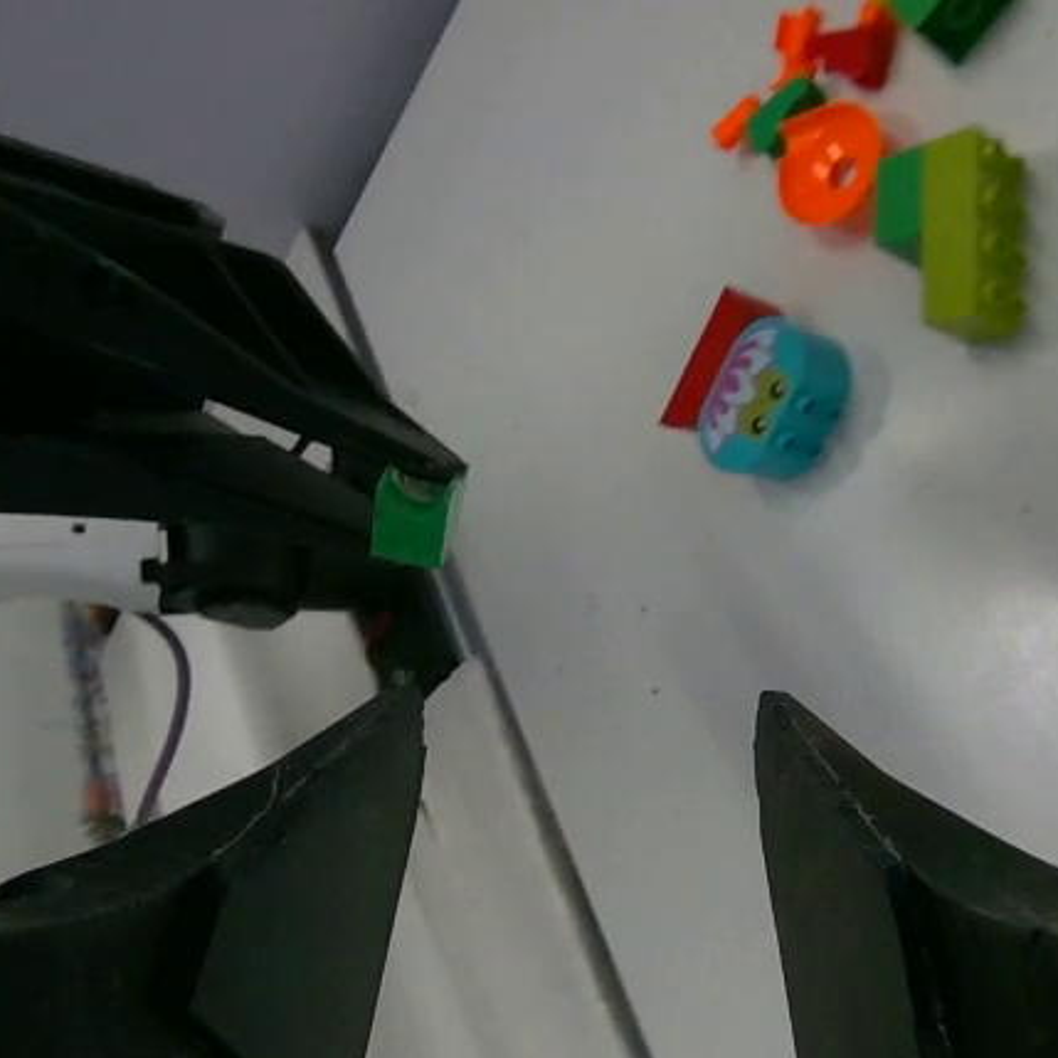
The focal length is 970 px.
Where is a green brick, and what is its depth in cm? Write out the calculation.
Location: (901, 178)
Endpoints: (897, 254), (900, 153)
Apparent size = sqrt((900 - 897)^2 + (254 - 153)^2) = 101 px
Real size: about 3.4 cm
Depth = focal length * real size / apparent size = 970 * 3.4 / 101 = 32.7 cm
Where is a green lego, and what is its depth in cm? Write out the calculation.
Location: (972, 260)
Endpoints: (974, 129), (974, 341)
Apparent size = 341 - 129 = 212 px
Real size: about 6.7 cm
Depth = focal length * real size / apparent size = 970 * 6.7 / 212 = 30.7 cm
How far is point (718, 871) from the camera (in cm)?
42.0
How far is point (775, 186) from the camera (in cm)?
41.1
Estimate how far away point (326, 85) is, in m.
0.66
